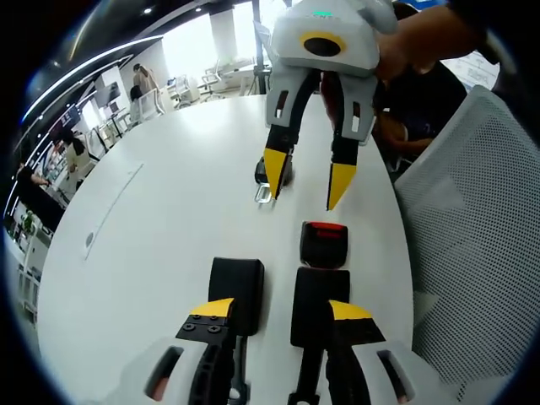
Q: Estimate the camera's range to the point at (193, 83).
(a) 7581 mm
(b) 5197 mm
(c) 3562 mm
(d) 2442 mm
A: d
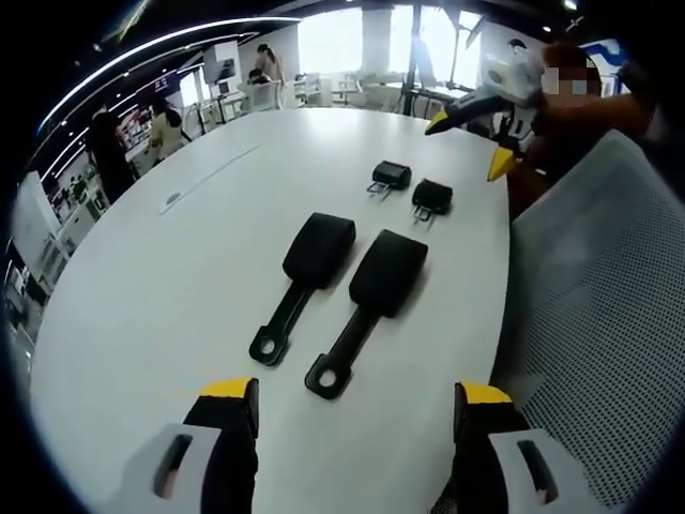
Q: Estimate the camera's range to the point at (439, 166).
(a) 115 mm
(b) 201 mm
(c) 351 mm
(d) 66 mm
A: c
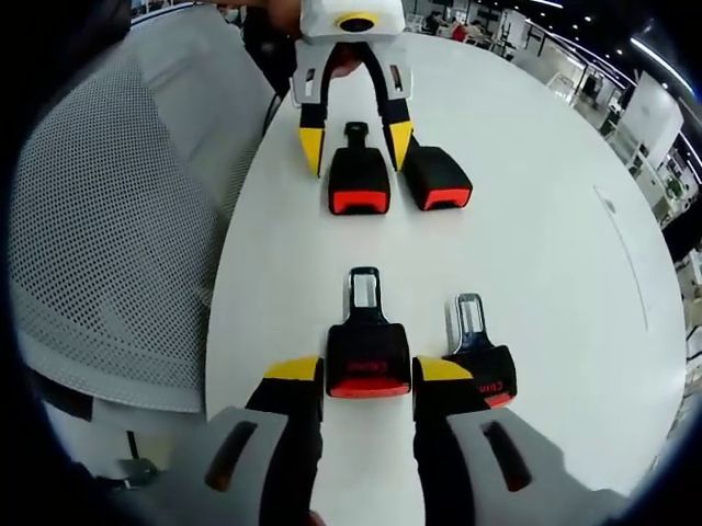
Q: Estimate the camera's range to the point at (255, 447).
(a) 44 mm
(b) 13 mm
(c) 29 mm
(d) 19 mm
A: a
